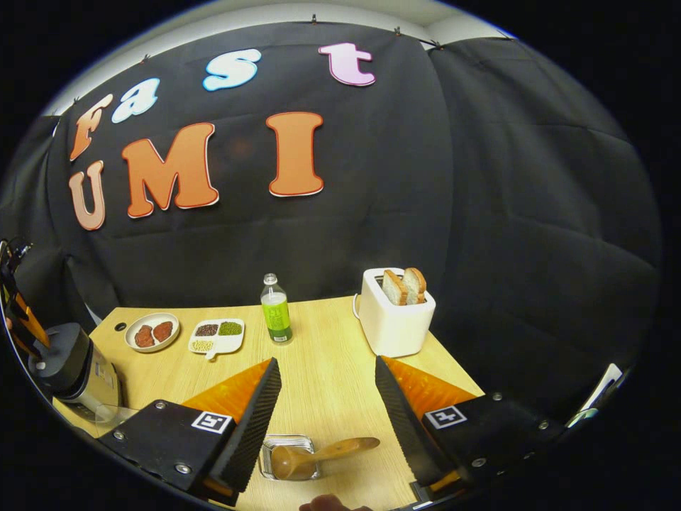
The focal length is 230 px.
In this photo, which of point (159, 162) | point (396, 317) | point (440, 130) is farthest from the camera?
point (440, 130)

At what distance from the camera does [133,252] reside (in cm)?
58.9

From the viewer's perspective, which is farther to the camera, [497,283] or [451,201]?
[451,201]

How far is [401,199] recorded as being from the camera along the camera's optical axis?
0.760 m

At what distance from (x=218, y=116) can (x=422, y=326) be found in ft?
2.875

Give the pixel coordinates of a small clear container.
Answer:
(286, 455)

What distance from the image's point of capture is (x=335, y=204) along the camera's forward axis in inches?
28.65

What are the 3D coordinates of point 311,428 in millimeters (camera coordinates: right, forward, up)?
(-45, 294, -357)

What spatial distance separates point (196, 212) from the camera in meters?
0.617

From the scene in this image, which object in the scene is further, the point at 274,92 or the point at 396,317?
the point at 274,92

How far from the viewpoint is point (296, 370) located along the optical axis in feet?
1.483

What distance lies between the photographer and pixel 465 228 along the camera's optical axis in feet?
2.444

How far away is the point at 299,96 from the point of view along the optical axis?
0.552m

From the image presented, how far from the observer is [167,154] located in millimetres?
501

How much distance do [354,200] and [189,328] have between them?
0.727 m

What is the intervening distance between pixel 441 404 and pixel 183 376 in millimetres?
583

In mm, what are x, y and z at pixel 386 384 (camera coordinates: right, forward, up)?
(29, 112, -86)

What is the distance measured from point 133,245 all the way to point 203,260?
0.320 m
